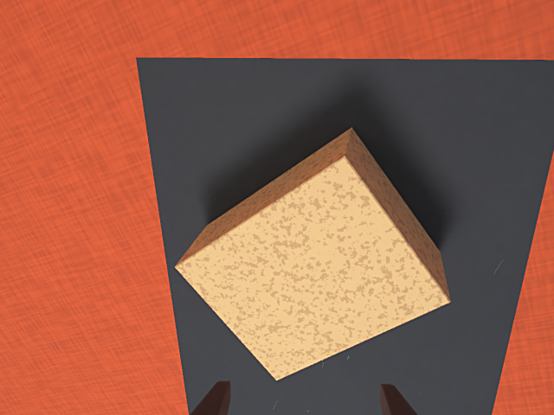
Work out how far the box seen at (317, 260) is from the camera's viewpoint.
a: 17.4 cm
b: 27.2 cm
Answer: b
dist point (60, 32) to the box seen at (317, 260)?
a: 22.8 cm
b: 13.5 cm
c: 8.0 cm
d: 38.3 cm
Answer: a
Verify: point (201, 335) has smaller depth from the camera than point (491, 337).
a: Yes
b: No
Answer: b
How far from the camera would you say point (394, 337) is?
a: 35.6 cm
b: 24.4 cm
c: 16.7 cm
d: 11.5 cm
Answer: a
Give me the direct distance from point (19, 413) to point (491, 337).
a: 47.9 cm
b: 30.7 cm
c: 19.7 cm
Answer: a
